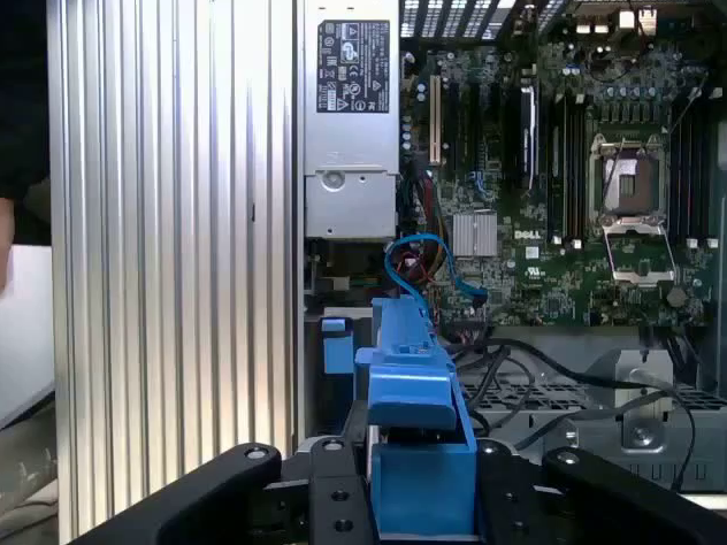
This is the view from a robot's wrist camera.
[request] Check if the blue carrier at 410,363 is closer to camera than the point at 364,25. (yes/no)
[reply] yes
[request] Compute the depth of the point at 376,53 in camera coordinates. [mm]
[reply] 315
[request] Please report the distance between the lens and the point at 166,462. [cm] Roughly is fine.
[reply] 48
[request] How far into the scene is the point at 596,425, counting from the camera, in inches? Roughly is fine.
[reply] 15
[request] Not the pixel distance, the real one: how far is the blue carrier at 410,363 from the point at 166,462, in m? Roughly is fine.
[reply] 0.47
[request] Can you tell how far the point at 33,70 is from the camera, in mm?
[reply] 527
